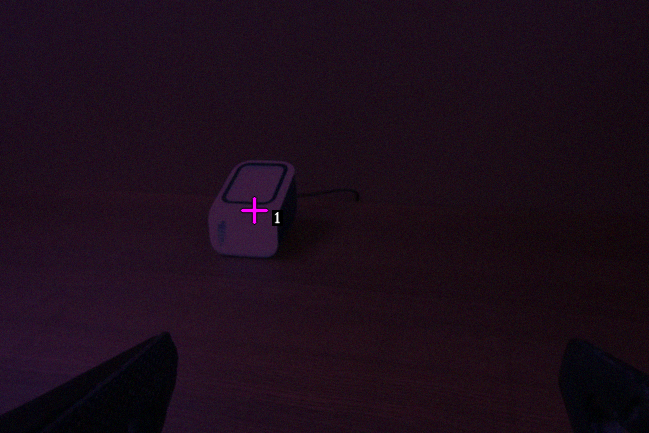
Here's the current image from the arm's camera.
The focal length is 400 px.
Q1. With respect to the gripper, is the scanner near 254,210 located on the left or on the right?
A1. left

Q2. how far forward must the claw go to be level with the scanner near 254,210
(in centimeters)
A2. 36.3 cm

